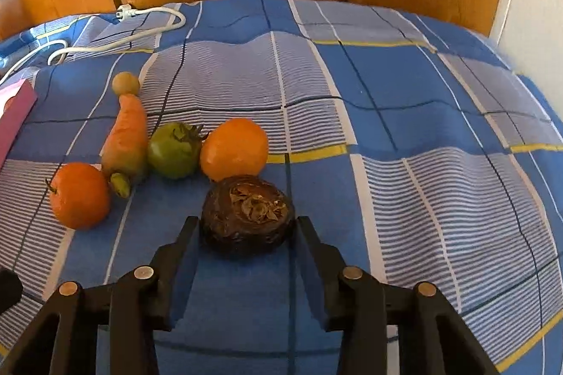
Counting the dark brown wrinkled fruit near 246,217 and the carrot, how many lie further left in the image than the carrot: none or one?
none
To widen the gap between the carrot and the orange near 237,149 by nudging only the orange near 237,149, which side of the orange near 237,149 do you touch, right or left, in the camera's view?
left
